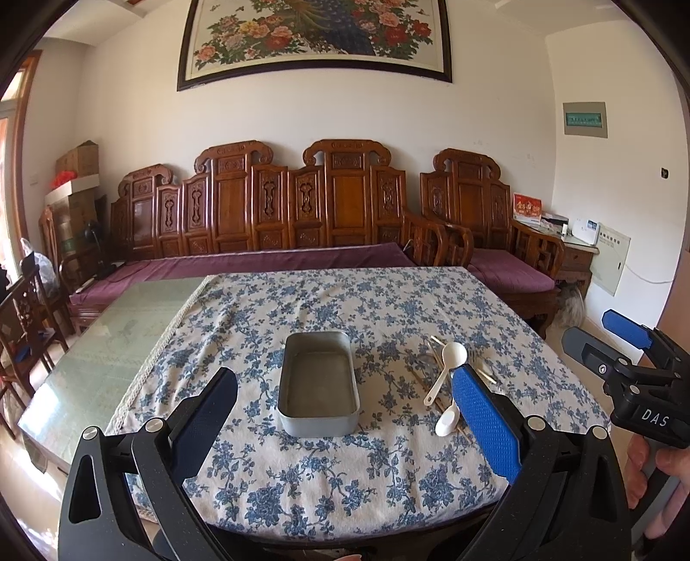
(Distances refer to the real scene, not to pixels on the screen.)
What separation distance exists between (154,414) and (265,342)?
297 mm

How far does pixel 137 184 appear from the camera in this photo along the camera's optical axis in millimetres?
1309

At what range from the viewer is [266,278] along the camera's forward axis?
0.87 meters

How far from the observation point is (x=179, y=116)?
1.20m

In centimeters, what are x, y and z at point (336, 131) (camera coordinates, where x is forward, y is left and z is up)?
(138.7, 5.2, 97.8)

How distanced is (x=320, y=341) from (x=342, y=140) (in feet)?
4.30

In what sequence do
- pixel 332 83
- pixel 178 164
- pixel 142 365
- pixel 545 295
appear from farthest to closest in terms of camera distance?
1. pixel 178 164
2. pixel 332 83
3. pixel 545 295
4. pixel 142 365

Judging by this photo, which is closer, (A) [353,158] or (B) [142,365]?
(B) [142,365]

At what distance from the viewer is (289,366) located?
0.49 m

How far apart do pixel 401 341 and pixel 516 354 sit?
28.7cm

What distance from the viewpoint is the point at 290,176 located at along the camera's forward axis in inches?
56.26

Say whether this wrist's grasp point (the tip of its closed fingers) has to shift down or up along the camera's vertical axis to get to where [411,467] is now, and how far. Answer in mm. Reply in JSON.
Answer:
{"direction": "down", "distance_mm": 213}

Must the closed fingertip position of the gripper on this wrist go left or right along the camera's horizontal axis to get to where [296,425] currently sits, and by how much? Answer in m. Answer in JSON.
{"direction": "left", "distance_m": 0.069}

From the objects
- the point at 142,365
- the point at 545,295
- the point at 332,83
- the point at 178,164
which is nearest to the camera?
the point at 142,365

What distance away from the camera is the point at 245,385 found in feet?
1.49

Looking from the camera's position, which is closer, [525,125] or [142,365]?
[142,365]

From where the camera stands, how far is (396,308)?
708 mm

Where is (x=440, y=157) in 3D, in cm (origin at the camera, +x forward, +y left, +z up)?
(144.7, -60.4, 86.1)

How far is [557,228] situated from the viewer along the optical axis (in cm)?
144.6

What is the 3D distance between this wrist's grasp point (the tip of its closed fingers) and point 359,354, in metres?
0.42

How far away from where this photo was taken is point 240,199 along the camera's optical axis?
1.44 metres

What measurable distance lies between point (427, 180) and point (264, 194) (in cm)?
99.5

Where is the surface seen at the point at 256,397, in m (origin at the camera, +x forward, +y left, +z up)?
(0.431, 0.157, -0.185)

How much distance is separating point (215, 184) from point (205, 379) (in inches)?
53.63

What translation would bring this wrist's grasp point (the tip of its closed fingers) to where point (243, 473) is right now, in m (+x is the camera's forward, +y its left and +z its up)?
(0.165, 0.144, -0.221)

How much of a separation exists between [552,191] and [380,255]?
1.66 meters
